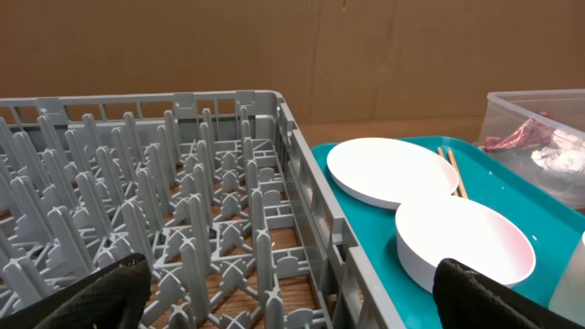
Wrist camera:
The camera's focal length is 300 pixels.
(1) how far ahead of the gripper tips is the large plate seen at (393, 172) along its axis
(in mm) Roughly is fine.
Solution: Approximately 334mm.
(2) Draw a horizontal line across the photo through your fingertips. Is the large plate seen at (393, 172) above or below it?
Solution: Above.
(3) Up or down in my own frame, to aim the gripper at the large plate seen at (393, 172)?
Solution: Down.
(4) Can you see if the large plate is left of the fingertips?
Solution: No.
